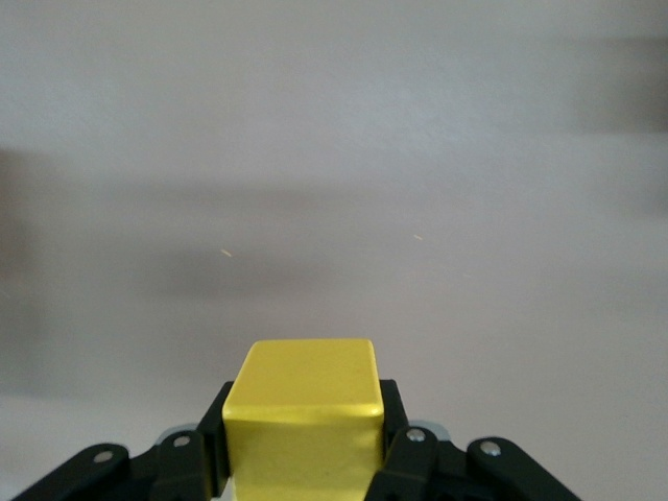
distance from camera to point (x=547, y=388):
55.0 centimetres
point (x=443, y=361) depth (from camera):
54.5 centimetres
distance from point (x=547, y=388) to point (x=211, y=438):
55.7 centimetres
